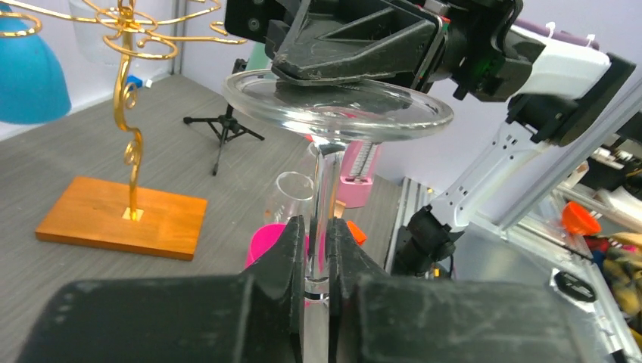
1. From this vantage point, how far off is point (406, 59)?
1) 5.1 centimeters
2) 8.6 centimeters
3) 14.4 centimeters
3
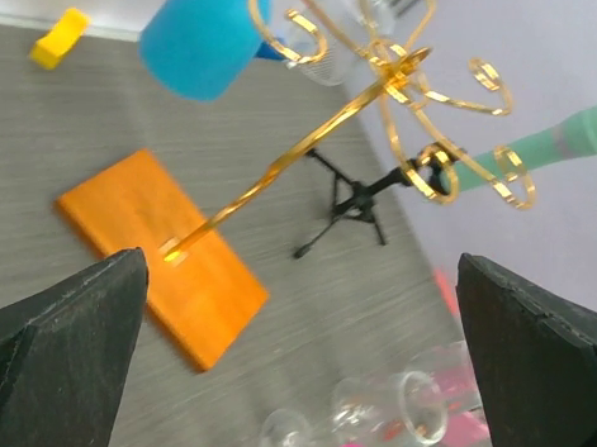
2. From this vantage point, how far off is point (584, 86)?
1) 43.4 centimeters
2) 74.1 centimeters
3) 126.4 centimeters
2
